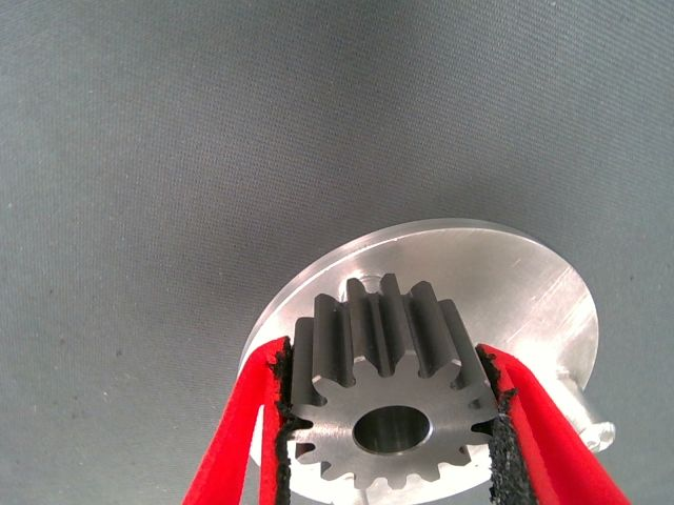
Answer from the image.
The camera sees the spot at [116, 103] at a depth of 3.8 in.
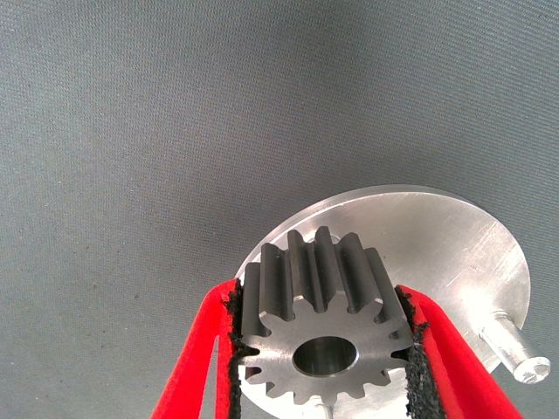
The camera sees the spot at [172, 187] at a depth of 4.7 in.
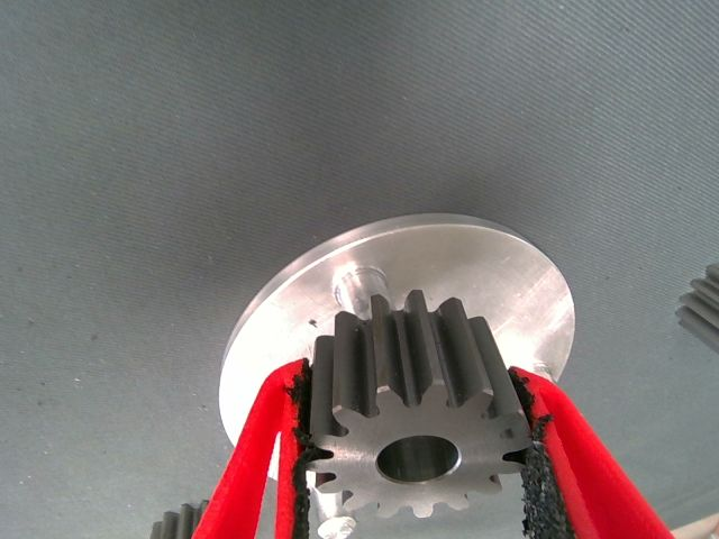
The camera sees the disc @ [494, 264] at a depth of 5.4 in.
